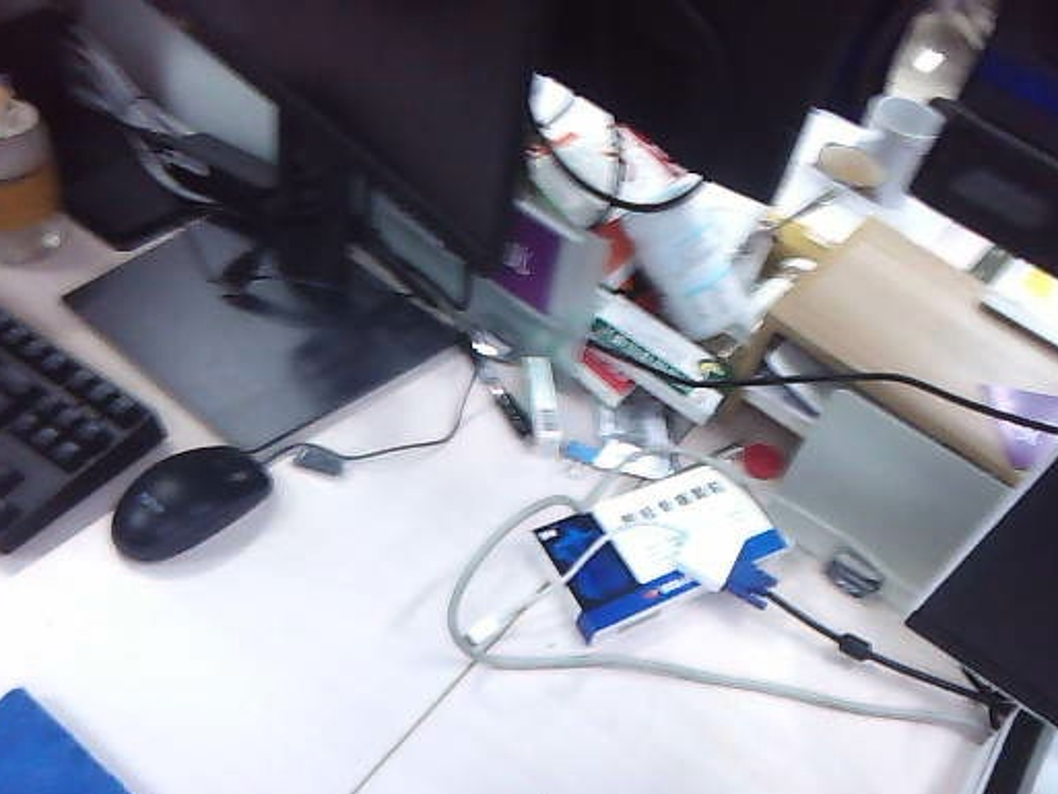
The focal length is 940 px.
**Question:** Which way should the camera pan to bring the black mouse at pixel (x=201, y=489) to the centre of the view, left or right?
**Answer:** Left

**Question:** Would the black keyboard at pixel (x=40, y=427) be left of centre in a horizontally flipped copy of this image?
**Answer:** No

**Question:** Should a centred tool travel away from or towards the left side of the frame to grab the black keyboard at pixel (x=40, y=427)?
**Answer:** Towards

